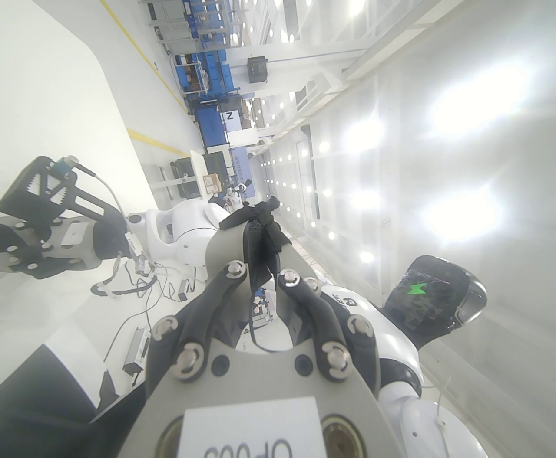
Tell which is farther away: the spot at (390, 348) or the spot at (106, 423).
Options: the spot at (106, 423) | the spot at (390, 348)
the spot at (106, 423)

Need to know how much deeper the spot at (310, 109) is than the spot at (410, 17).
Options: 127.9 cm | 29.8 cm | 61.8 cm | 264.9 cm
264.9 cm

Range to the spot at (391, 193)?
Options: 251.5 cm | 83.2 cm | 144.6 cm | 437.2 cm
437.2 cm

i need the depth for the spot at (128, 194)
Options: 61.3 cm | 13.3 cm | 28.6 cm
61.3 cm

